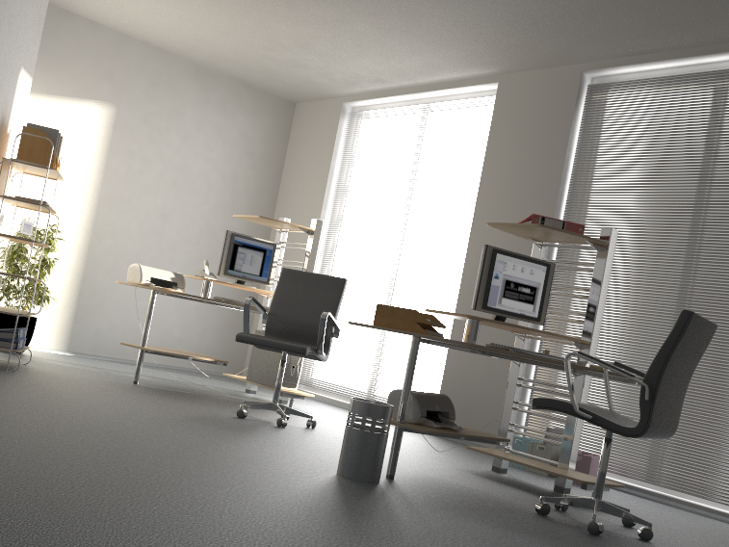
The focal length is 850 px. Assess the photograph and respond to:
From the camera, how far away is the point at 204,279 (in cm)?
671

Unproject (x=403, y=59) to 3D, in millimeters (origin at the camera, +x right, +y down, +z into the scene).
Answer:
(317, -1773, 7160)

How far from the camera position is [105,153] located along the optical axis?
783 cm

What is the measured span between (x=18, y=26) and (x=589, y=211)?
4.15 meters

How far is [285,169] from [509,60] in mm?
3146

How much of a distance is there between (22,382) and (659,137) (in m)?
4.49

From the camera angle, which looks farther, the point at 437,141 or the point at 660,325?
the point at 437,141

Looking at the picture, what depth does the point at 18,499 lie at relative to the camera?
8.06ft

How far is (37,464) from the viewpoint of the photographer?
9.70 ft

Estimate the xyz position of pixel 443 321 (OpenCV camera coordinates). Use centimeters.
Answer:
(66, 40, 711)

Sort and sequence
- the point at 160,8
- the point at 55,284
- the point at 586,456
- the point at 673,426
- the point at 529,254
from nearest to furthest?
the point at 673,426
the point at 586,456
the point at 529,254
the point at 160,8
the point at 55,284

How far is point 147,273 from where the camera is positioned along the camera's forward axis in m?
6.44

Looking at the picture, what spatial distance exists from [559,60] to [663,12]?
1196 millimetres

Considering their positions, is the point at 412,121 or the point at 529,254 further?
the point at 412,121

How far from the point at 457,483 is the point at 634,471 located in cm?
172

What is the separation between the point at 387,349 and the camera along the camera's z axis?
754cm

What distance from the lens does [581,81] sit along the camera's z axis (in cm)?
650

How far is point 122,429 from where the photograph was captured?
13.5 ft

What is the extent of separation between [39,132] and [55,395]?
1983 mm

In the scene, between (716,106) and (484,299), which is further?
(716,106)

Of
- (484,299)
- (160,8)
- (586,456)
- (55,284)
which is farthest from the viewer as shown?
(55,284)

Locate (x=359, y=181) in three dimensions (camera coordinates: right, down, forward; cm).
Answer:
(-5, -90, 846)

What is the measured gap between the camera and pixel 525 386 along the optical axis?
528 cm
